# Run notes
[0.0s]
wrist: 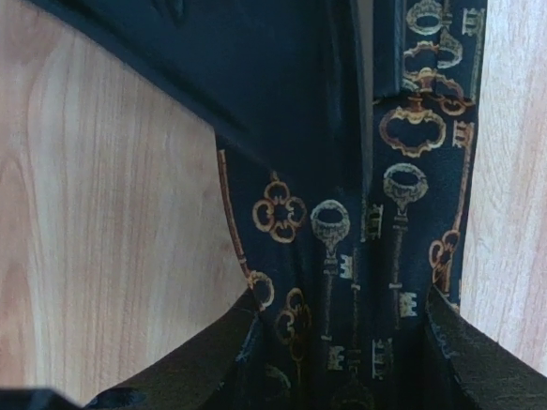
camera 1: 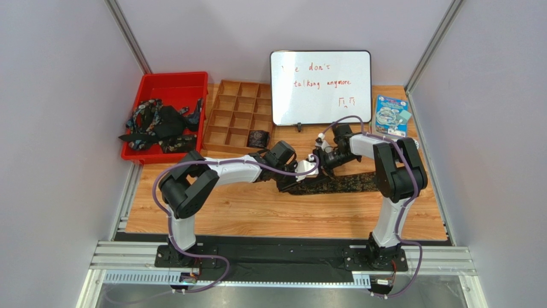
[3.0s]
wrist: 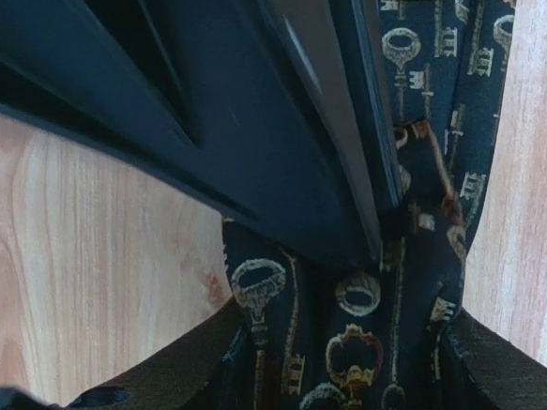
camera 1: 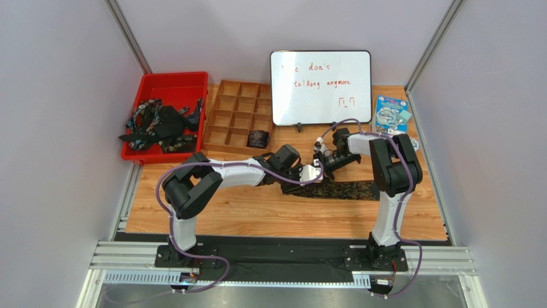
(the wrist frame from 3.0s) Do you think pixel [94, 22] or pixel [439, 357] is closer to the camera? pixel [94, 22]
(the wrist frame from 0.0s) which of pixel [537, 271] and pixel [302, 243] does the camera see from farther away pixel [537, 271]
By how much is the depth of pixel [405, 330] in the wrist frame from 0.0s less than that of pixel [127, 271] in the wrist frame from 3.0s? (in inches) 2.4
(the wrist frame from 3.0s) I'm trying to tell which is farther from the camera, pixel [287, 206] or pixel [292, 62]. pixel [287, 206]
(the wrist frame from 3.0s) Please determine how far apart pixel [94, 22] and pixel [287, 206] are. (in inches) 1.5
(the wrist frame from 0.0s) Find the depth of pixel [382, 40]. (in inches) 4.0
